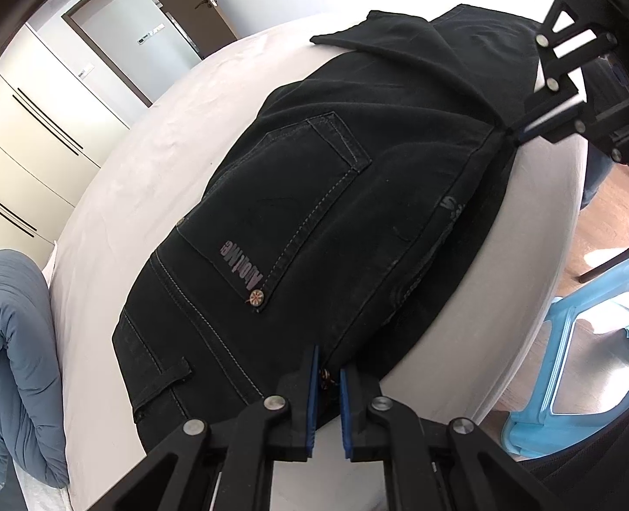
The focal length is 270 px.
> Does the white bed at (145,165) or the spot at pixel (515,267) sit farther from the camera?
the white bed at (145,165)
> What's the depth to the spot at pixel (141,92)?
2062 mm
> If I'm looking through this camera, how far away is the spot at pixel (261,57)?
458 mm
